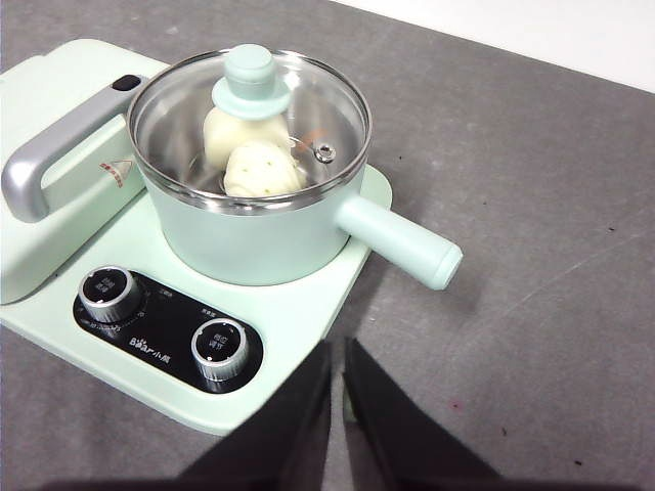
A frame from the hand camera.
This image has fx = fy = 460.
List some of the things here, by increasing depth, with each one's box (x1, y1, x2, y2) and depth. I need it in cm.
light green pot: [127, 51, 462, 289]; 29.5 cm
white steamed bun: [224, 139, 306, 197]; 30.2 cm
white steamed bun: [203, 107, 292, 171]; 33.1 cm
glass pot lid: [128, 50, 370, 215]; 34.5 cm

